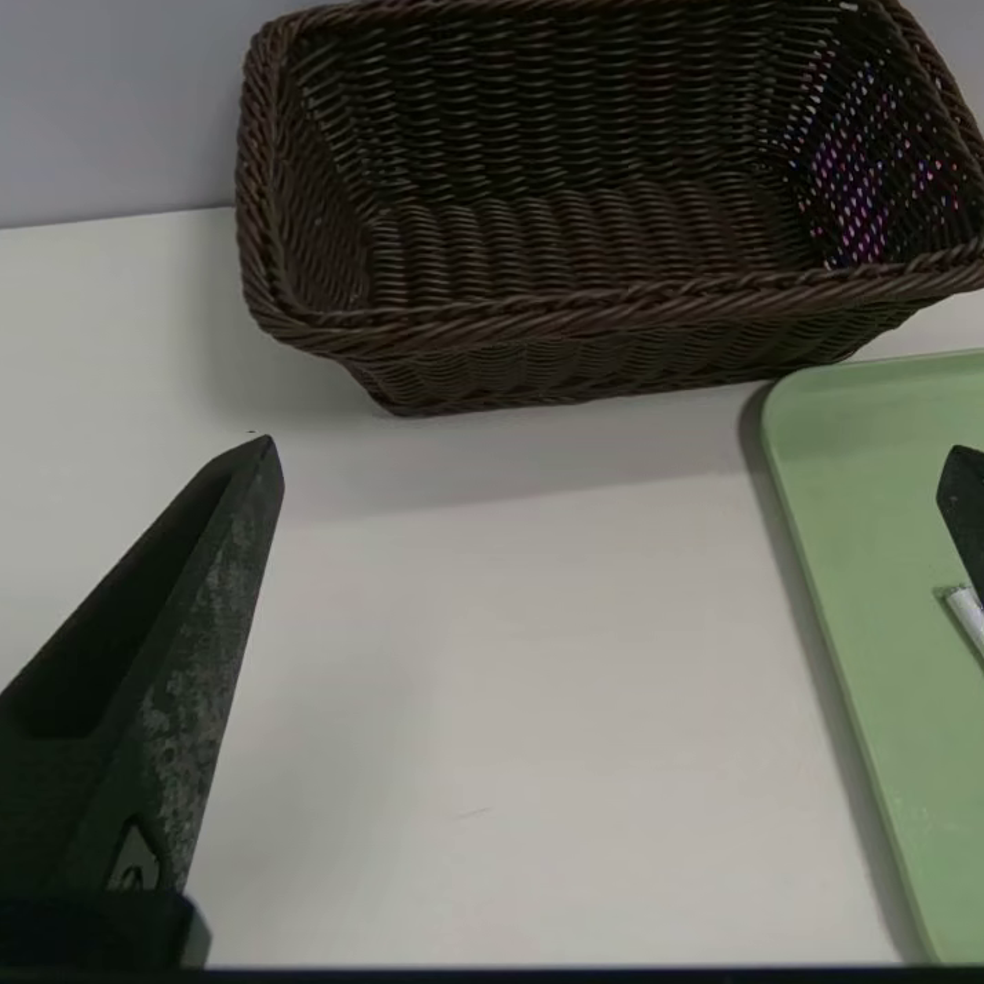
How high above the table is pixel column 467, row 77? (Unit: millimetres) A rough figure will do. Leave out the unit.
76
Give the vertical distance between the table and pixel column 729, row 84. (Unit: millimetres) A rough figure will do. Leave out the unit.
60
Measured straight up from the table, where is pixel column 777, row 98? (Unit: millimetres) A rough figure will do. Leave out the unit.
52
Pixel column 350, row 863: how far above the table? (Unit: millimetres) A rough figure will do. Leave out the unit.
0
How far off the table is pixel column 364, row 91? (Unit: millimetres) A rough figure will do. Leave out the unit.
73
